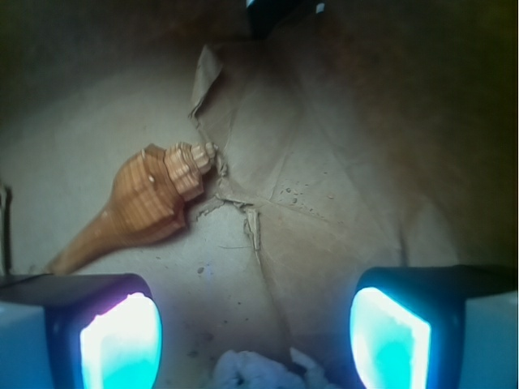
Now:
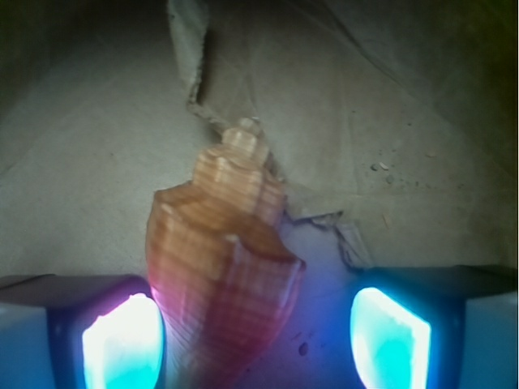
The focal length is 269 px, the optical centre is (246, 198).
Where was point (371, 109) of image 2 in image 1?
[303, 154]
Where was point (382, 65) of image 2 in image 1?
[323, 130]
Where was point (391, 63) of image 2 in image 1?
[330, 131]
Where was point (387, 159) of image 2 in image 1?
[298, 188]
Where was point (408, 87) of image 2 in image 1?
[334, 149]
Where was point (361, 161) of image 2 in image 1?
[281, 183]
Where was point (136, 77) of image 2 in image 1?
[173, 86]
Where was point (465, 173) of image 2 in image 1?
[346, 216]
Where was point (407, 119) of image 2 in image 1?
[324, 169]
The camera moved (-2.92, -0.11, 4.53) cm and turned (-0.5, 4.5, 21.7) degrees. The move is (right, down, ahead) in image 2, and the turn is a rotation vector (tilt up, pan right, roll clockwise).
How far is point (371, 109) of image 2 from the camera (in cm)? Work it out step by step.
Match in image 1: (303, 154)
Lens distortion: small
Without the rotation = (303, 154) rotated by (0.5, -4.5, -21.7) degrees = (261, 138)
Disparity in x = 261 - 371 = -110 px
Pixels from centre = 261 - 246 = 15 px
Depth = (focal length * move right - pixels from centre * move ahead) / disparity = (269 * (-2.92) - 15 * 4.53) / (-110) = (-785.48 - 67.95) / (-110) = -853.43 / (-110) = 7.8 cm
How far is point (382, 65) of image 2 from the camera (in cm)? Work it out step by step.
Match in image 1: (323, 130)
Lens distortion: too large to triangulate
Depth by eye: about 7.7 cm
